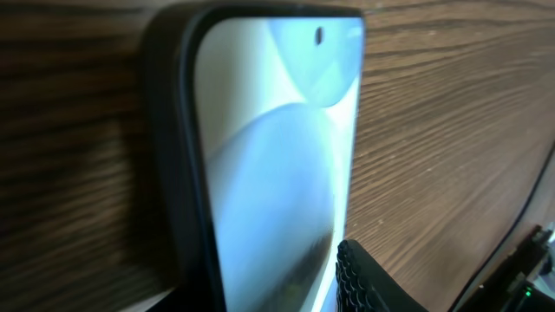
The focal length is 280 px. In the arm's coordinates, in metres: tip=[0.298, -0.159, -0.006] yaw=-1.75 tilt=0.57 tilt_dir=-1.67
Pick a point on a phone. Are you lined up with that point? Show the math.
Phone: at (251, 65)
Where the gripper would land: (275, 256)
Gap right in the image ≈ -0.009 m
Gap up in the image ≈ 0.062 m
Image right, in the arm's axes = (cos(yaw), sin(yaw)) = (cos(-1.75), sin(-1.75)) = (-0.178, -0.984)
Image up, in the arm's axes = (-sin(yaw), cos(yaw)) = (0.984, -0.178)
Move = gap right · image right + gap up · image up = -0.009 · (-0.178, -0.984) + 0.062 · (0.984, -0.178) = (0.063, -0.002) m
New position = tip + move = (0.298, -0.159) + (0.063, -0.002) = (0.361, -0.161) m
Length of the move = √(0.063² + (-0.002)²) = 0.063 m
Lined up (within 0.02 m)? 0.063 ≥ 0.02, so no
